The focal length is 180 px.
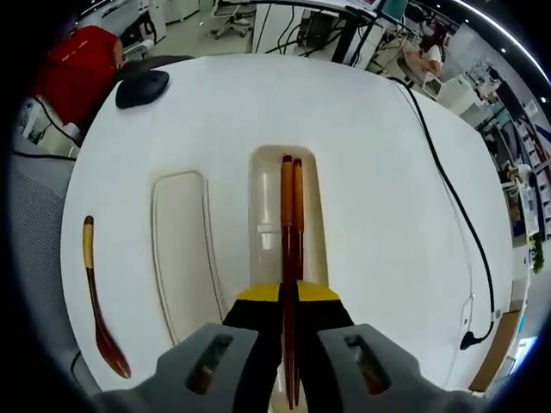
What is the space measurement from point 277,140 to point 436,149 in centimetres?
27.2

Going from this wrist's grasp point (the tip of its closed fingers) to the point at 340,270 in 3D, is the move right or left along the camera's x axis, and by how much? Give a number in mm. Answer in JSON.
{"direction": "right", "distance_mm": 34}

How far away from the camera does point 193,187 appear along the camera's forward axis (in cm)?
14.0

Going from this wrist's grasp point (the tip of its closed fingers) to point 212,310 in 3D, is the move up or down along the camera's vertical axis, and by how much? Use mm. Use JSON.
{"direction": "down", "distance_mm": 27}

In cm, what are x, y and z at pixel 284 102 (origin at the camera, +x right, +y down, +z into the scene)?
(-0.1, -11.3, 18.9)

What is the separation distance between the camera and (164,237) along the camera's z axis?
0.401ft

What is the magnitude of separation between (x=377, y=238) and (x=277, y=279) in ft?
0.32

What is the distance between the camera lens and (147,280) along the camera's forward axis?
0.353 ft

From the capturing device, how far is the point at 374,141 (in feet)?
0.63

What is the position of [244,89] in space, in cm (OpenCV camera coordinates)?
(-4.9, -13.7, 18.9)

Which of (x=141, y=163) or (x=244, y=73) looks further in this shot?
(x=244, y=73)

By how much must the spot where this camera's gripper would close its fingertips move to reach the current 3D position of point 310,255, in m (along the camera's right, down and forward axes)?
(0.007, -0.015, 0.001)

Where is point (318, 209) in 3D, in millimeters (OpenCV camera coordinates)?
(26, 6, 138)

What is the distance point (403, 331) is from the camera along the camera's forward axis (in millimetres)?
122

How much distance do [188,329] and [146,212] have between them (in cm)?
10.5

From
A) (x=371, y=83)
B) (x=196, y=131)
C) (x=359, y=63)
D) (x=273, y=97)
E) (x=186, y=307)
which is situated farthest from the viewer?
(x=359, y=63)

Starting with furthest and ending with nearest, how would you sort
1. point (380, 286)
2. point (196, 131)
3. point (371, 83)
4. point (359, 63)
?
1. point (359, 63)
2. point (371, 83)
3. point (196, 131)
4. point (380, 286)

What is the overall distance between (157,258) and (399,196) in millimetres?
240

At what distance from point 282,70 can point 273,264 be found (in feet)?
0.83

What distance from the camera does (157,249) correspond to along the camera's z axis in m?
0.12

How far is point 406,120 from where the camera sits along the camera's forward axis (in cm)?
22.7

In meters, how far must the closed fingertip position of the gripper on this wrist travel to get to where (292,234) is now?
0.03

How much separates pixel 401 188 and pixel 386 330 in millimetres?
154

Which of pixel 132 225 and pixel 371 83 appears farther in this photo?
pixel 371 83

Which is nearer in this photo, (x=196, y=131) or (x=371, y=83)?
(x=196, y=131)

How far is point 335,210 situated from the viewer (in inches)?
6.05

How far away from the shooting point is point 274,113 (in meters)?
0.18
